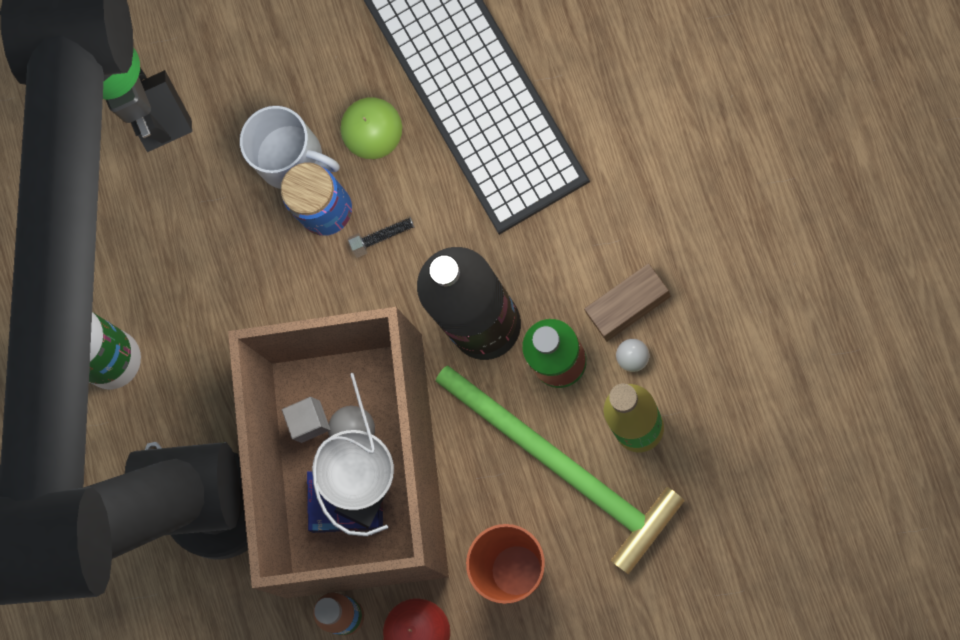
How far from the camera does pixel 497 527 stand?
98.75 inches

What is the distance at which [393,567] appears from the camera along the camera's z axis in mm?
2449

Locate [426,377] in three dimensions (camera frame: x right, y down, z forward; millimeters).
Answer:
(-65, 70, 2660)

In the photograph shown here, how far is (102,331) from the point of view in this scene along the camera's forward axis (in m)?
2.575

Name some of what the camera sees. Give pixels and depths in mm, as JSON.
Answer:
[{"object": "mug", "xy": [280, 144], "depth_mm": 2743}, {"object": "ball", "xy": [632, 355], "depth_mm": 2588}]

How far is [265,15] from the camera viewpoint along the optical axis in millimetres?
2785

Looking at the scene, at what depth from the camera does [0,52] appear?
2830 millimetres

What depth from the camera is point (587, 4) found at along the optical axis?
107.22 inches

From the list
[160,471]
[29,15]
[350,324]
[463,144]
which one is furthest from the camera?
[463,144]

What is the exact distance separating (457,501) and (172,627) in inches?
15.00

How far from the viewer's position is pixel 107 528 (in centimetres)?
203.8

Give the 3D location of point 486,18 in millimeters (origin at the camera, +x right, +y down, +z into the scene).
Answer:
(8, -378, 2725)

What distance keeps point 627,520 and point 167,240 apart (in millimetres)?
685

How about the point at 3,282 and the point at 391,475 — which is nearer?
the point at 391,475

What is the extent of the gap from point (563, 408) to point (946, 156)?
55.2 centimetres

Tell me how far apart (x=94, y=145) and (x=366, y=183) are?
1.957 feet

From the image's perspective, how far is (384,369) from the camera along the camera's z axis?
2668 millimetres

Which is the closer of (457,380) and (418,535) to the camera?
(418,535)
